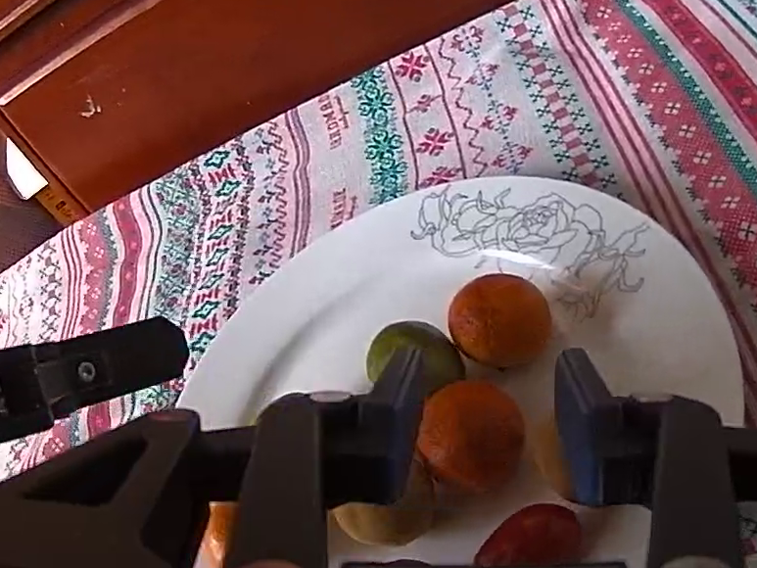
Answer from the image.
need width of the brown fruit at (499,319)
(a) 3.2cm (b) 6.2cm (c) 12.1cm
Answer: a
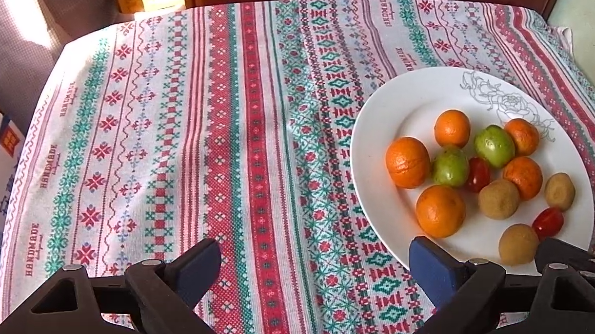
need width of the mandarin at (408,163)
Answer: 2.9cm
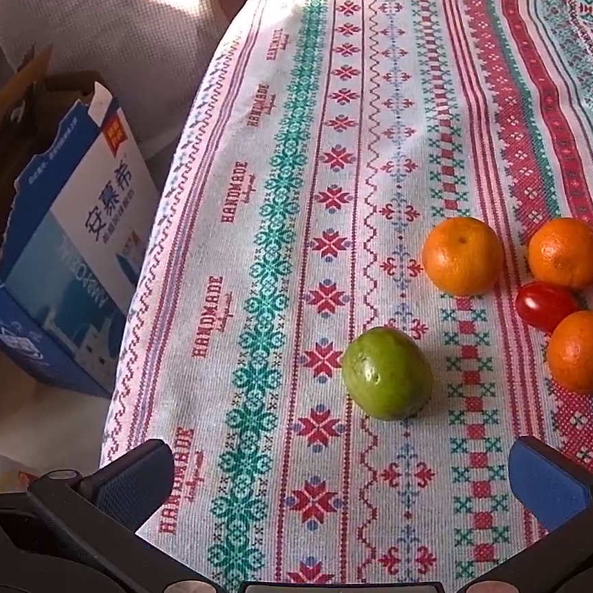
need width of the green fruit at (385,370)
(a) 2.9cm (b) 6.2cm (c) 13.4cm (d) 28.9cm
Answer: a
